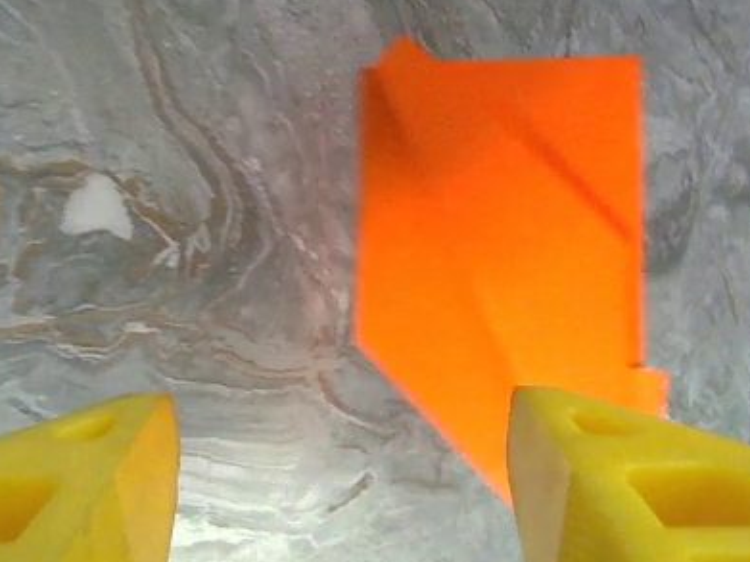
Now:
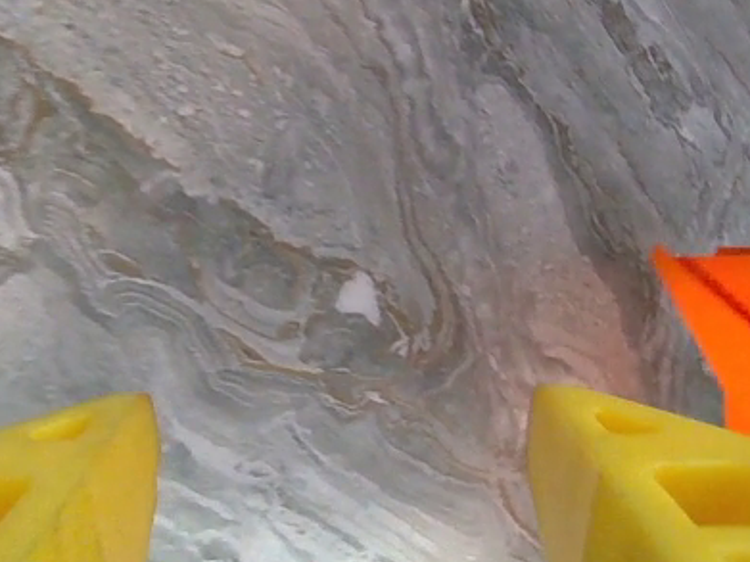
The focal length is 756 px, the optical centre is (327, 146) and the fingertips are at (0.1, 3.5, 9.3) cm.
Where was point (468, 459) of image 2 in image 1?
[277, 362]
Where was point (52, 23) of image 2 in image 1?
out of view
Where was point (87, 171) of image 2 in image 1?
out of view
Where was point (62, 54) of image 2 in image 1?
out of view
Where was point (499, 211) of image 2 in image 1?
[293, 54]
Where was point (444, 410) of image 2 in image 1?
[239, 317]
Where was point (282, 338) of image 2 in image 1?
out of view
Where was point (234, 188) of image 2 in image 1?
out of view
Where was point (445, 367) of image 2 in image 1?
[236, 265]
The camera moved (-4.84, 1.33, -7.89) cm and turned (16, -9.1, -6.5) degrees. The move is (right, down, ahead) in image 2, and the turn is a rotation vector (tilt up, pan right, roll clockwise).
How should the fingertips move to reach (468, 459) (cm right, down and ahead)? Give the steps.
Same point in image 1: (277, 362)
Lens distortion: small
Without the rotation = (277, 362) rotated by (-16, 9.1, 6.5) degrees = (359, 616)
Parallax in y = 616 - 459 = 157 px
Pixels from centre = 616 - 146 = 470 px
Depth = (focal length * move down - pixels from centre * move ahead) / parallax = (756 * 1.33 - 470 * (-7.89)) / 157 = (1005.48 - (-3708.3)) / 157 = 4713.78 / 157 = 30.0 cm
Right of the camera = (x - centre x) * depth / focal length = (468 - 327) * 30.0 / 756 = 5.6 cm
Down from the camera = (y - centre y) * depth / focal length = (459 - 146) * 30.0 / 756 = 12.4 cm
Offset = (right, down, depth) - fingertips = (5.6, 12.4, 30.0) - (0.1, 3.5, 9.3) = (5.5, 8.9, 20.7) cm
Between the fingers? no
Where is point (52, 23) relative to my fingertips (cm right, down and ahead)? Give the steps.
Same point in image 1: out of view, so can't triangulate
Estimated depth: about 23.3 cm
Right of the camera = (x - centre x) * depth / focal length = (52 - 327) * 23.3 / 756 = -8.5 cm
Down from the camera = (y - centre y) * depth / focal length = (23 - 146) * 23.3 / 756 = -3.8 cm
Offset = (right, down, depth) - fingertips = (-8.5, -3.8, 23.3) - (0.1, 3.5, 9.3) = (-8.6, -7.3, 14.0) cm
Between the fingers? no
